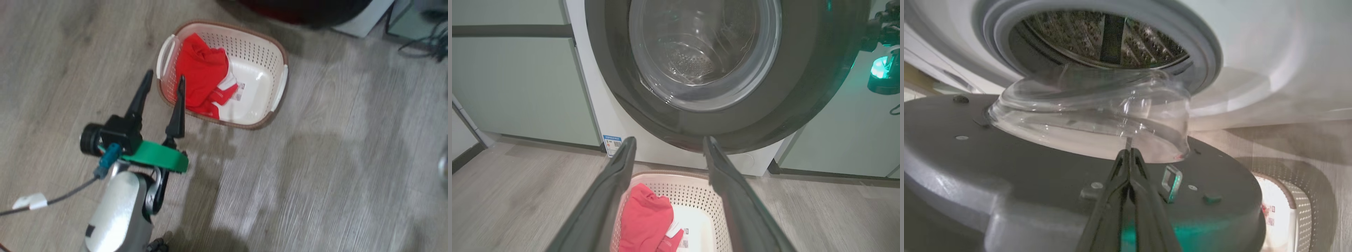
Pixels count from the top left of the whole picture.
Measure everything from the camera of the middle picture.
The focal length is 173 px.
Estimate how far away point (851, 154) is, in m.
0.529
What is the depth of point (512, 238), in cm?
46.7
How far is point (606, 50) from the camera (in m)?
0.403
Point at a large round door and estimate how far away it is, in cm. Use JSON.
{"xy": [802, 87], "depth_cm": 35.6}
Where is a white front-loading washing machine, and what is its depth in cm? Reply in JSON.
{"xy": [595, 97], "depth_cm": 51.5}
